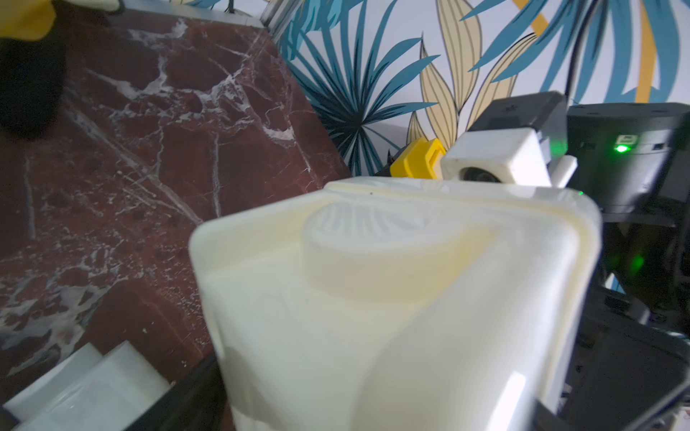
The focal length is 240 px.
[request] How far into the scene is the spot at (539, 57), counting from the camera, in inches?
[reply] I'd say 14.7 in.
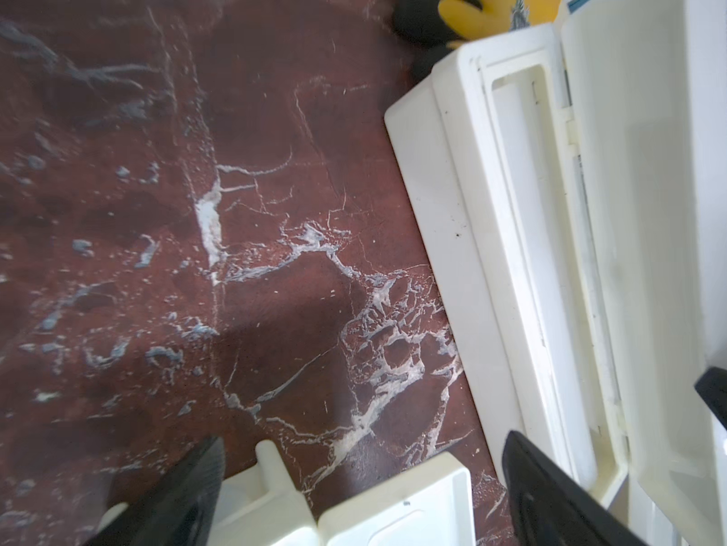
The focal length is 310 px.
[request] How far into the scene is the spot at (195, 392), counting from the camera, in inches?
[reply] I'd say 6.7 in.
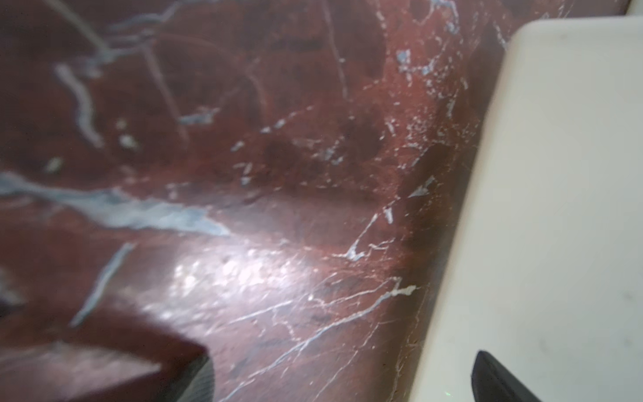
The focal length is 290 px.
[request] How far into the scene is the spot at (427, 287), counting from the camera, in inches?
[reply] I'd say 6.7 in.
